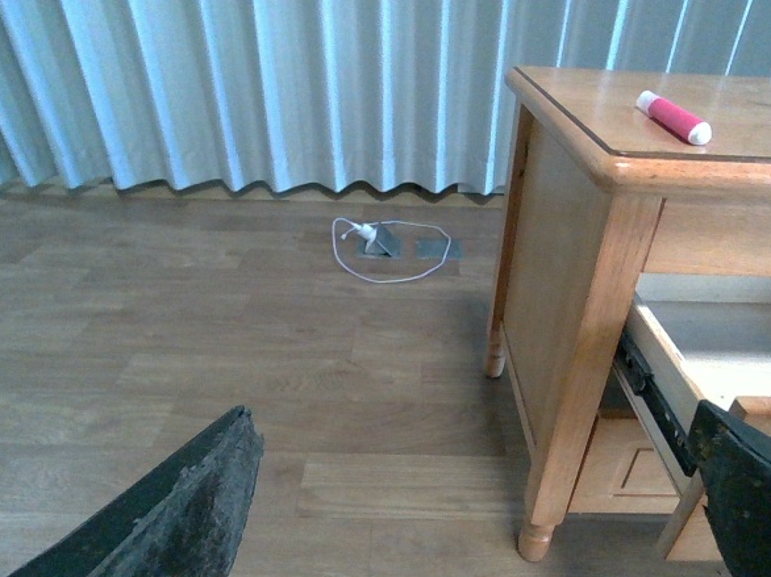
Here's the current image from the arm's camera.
The pink marker at pixel column 672, row 115 is positioned to the gripper's right.
The camera sees the pink marker at pixel column 672, row 115 at a depth of 15.5 in.
